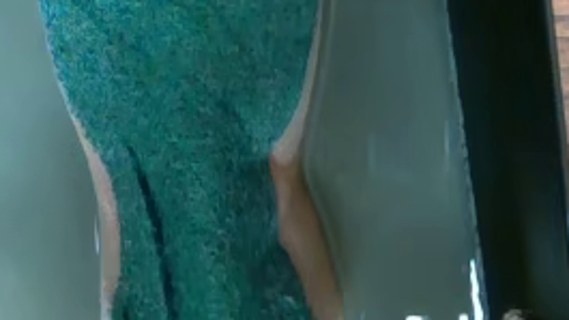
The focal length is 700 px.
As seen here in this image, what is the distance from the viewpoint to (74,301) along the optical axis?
0.17m

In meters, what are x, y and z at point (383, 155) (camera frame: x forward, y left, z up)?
(0.161, -0.021, 0.001)

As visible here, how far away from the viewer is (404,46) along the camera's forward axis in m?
0.15

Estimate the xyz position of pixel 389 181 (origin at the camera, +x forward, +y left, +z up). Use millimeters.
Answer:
(163, -23, -4)

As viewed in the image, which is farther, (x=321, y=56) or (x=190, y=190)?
(x=321, y=56)

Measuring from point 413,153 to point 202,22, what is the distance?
0.06 metres

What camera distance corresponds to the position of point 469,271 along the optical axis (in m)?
0.17

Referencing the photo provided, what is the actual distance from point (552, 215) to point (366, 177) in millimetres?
45

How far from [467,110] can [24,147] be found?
0.10m

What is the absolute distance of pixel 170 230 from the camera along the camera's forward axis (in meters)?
0.14

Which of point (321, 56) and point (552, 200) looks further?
point (321, 56)

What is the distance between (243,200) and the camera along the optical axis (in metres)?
0.14

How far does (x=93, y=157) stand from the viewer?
13.5cm

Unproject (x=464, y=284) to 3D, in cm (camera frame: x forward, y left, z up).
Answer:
(17.1, -4.1, -2.8)

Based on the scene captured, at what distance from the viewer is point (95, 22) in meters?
0.12

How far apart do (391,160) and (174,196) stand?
0.175 feet

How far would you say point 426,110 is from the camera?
158mm

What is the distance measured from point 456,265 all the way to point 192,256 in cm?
6.6

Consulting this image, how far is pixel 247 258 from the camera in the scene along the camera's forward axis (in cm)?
13.9

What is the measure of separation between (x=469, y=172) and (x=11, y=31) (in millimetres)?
108
